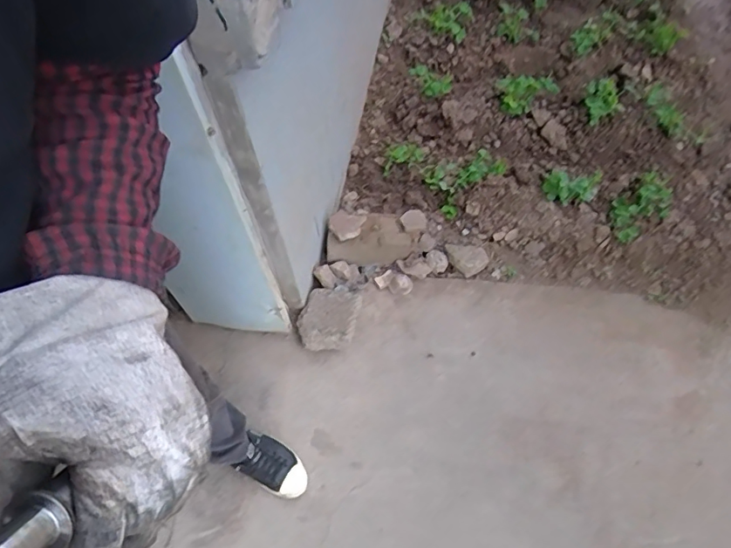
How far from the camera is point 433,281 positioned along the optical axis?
63.89 inches

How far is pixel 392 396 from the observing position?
1402 mm

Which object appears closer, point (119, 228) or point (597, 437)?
point (119, 228)

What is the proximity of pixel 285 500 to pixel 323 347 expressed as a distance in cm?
39.5

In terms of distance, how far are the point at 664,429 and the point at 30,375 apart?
1633 millimetres

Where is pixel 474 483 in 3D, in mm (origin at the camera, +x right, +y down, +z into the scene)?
(288, 556, 1334)

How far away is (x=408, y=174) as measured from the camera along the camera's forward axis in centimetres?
177.6

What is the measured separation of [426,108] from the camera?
197.0cm

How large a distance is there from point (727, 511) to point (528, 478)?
0.60 m

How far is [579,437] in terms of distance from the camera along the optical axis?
1.41 metres

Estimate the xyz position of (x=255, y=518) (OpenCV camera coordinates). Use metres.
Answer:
(-0.266, 0.589, 1.211)

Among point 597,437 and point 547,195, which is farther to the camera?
point 547,195

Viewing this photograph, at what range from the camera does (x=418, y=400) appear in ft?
4.65

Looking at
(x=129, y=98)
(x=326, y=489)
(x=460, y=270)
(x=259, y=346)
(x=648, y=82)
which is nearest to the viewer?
(x=129, y=98)

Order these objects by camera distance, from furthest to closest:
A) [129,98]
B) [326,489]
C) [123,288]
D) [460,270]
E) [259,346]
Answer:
1. [460,270]
2. [259,346]
3. [326,489]
4. [129,98]
5. [123,288]

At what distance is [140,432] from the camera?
277mm

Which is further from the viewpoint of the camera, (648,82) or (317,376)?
(648,82)

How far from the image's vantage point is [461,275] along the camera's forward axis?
161.8cm

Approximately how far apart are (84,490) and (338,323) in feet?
3.77

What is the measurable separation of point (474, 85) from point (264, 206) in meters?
1.36

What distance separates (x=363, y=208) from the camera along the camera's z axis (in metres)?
1.81

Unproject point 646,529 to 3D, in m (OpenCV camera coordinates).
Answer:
(0.743, 0.674, 1.330)

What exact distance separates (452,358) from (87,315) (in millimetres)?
1278
